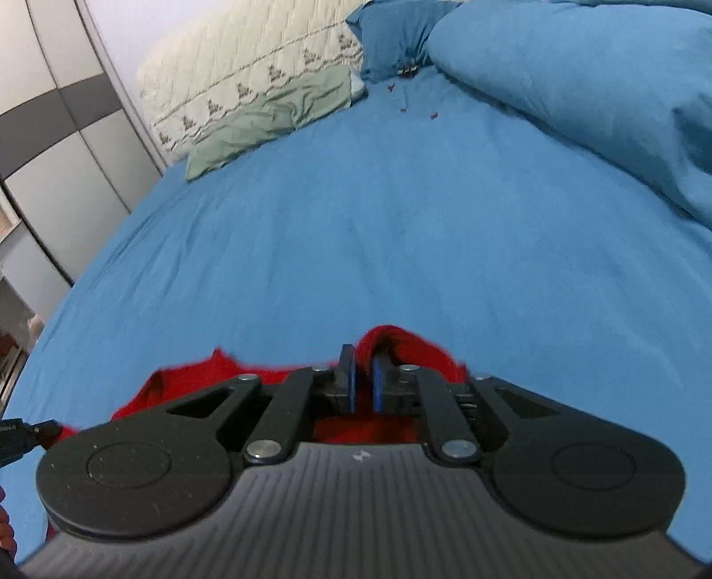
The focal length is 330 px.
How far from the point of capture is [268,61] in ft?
3.427

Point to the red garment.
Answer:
(401, 343)

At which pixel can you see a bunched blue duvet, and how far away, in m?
[579,89], 0.240 m

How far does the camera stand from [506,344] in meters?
0.187

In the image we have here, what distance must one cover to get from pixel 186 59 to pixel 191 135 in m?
0.345

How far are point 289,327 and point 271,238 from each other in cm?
16.8

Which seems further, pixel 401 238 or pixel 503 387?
pixel 401 238

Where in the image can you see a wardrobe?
[58, 147]

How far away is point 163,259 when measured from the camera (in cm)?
50.8

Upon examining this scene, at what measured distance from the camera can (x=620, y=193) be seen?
0.216 metres

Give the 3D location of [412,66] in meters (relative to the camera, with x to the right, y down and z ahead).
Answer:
(0.173, -0.727, 0.940)

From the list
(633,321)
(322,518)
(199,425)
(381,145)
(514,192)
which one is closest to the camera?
(322,518)

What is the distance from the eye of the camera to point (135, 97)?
3.533 feet

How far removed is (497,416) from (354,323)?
0.186 metres

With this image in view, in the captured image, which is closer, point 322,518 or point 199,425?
point 322,518

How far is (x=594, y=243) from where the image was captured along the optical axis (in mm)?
202

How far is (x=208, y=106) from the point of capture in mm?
1106

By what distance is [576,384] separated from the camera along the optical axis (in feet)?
0.490

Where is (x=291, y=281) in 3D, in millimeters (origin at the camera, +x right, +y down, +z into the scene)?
(-68, -1, 318)

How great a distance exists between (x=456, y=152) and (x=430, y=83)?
49.1cm
